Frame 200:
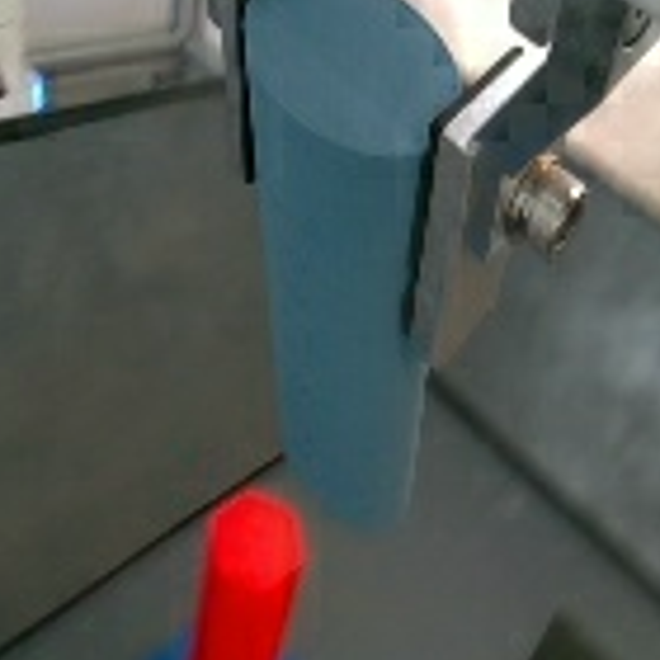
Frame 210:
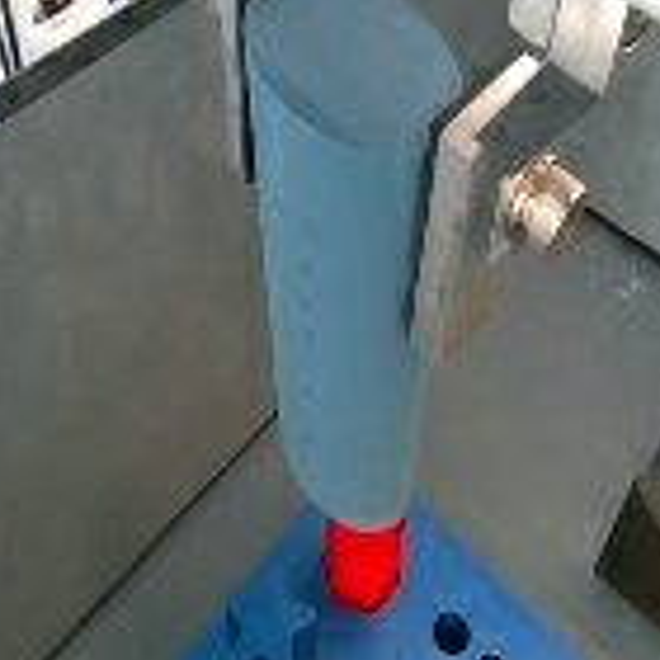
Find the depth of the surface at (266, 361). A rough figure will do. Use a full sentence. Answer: The photo places the surface at (266, 361) at a depth of 51 centimetres.
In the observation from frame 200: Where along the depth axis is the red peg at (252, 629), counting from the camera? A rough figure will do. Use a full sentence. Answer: Relative to the camera, the red peg at (252, 629) sits at a depth of 31 centimetres.
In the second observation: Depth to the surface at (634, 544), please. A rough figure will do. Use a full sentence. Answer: The camera depth at the surface at (634, 544) is 43 centimetres.
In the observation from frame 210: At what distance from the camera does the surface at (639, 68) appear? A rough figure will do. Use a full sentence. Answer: The surface at (639, 68) is at a depth of 62 centimetres.
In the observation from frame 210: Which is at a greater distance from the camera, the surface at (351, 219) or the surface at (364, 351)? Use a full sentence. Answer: Between the surface at (351, 219) and the surface at (364, 351), the more distant from the lens is the surface at (364, 351).
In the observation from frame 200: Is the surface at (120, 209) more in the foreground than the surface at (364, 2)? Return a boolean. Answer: false
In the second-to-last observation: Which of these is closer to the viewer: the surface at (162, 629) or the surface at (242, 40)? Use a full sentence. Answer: Of the surface at (162, 629) and the surface at (242, 40), the lower depth value goes to the surface at (242, 40).
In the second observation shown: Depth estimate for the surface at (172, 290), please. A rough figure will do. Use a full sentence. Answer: Along the camera's viewing axis, the surface at (172, 290) is 47 centimetres out.
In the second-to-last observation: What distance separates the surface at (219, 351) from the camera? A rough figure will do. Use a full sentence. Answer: The surface at (219, 351) appears at a camera distance of 53 centimetres.
